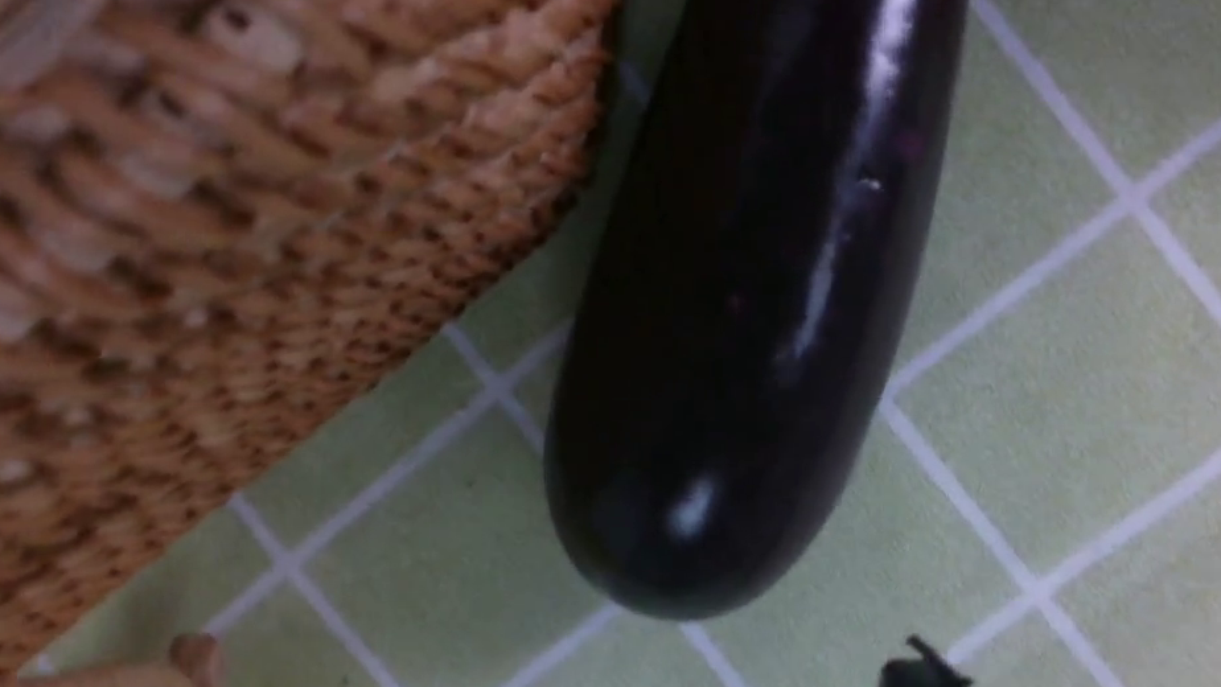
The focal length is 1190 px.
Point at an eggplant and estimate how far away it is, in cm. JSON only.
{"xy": [748, 291], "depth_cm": 15.0}
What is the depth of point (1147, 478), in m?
0.18
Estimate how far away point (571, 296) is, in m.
0.19
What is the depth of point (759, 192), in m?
0.15
